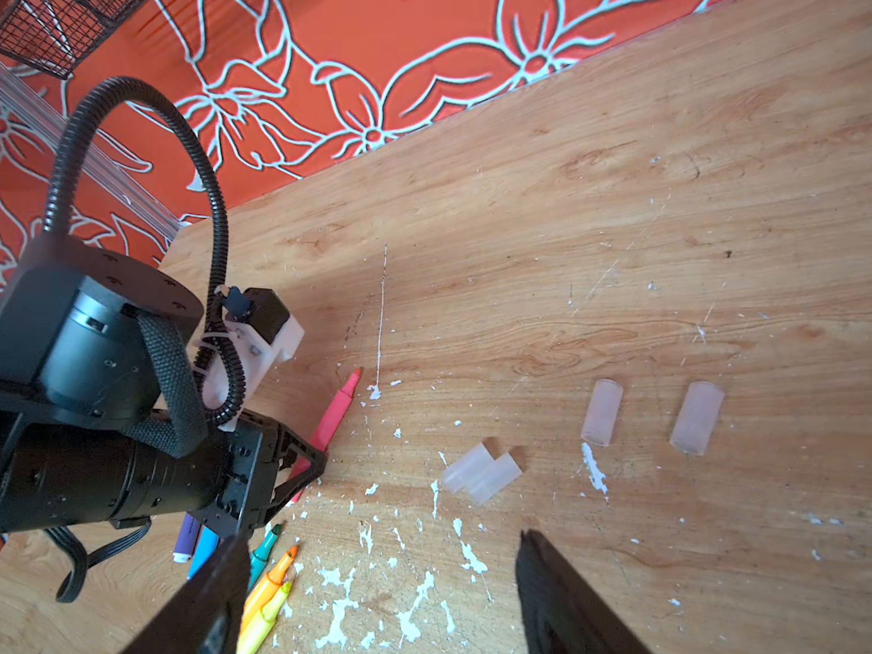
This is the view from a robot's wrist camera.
**Question:** Scanning the image from right to left, would you reach the yellow pen seen at (x=253, y=633) after or before the gripper?
**Answer:** after

**Question:** Would the test x < width / 2 evaluate to true for the yellow pen seen at (x=253, y=633)?
**Answer:** yes

**Question:** A card covers exactly one half of the image, left or right. Which half must it be if the purple pen seen at (x=188, y=532) is showing?
**Answer:** right

